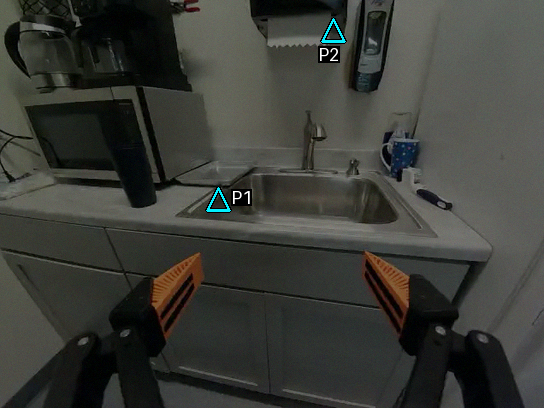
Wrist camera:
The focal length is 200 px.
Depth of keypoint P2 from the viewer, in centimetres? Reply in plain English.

It's 76.2 cm away.

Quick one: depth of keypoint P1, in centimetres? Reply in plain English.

I'd estimate 67.2 cm.

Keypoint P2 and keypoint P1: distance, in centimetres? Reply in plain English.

Around 74.9 cm.

